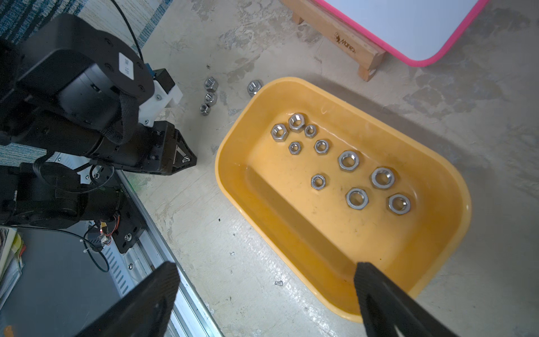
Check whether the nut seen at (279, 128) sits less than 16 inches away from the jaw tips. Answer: Yes
